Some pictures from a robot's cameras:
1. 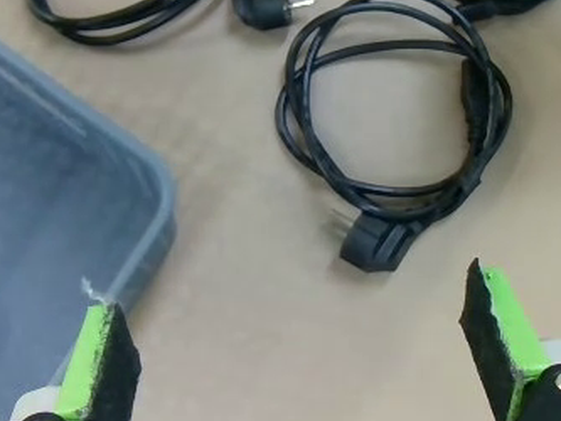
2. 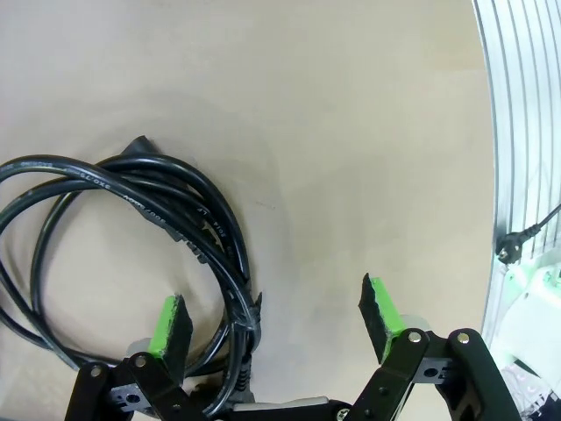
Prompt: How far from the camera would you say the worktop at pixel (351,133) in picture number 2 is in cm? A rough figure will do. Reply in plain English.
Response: The estimated depth of the worktop at pixel (351,133) in picture number 2 from the camera is 14 centimetres.

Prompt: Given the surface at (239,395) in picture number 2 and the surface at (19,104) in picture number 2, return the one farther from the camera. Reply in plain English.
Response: Ranking the surface at (239,395) in picture number 2 and the surface at (19,104) in picture number 2 by depth, the farther comes out as the surface at (239,395) in picture number 2.

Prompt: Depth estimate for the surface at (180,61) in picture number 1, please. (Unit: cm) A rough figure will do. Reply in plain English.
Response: Relative to the camera, the surface at (180,61) in picture number 1 sits at a depth of 41 centimetres.

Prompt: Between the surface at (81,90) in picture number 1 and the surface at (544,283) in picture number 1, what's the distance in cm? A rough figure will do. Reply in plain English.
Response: The surface at (544,283) in picture number 1 lies at a distance from the surface at (81,90) in picture number 1 of about 35 centimetres.

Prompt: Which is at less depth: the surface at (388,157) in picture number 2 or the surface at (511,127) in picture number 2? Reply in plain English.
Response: Of the surface at (511,127) in picture number 2 and the surface at (388,157) in picture number 2, the one nearer the lens is the surface at (388,157) in picture number 2.

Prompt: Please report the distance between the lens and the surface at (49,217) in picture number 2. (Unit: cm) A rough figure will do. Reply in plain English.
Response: The depth of the surface at (49,217) in picture number 2 is 13 centimetres.

